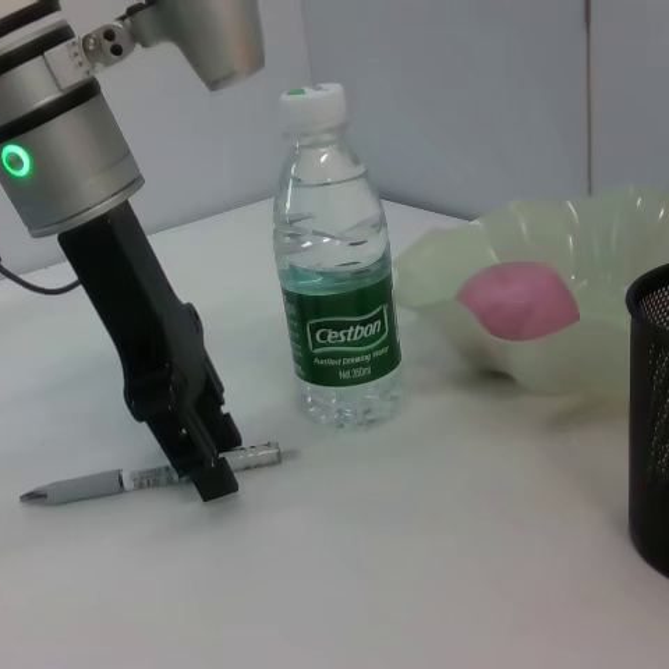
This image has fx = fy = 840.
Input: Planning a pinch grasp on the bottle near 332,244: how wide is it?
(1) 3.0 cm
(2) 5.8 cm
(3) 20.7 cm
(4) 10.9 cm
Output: (2) 5.8 cm
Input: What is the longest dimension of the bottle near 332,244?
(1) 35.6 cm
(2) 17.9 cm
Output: (2) 17.9 cm
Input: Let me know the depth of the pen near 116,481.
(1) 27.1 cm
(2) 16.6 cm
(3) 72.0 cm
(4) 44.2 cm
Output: (4) 44.2 cm
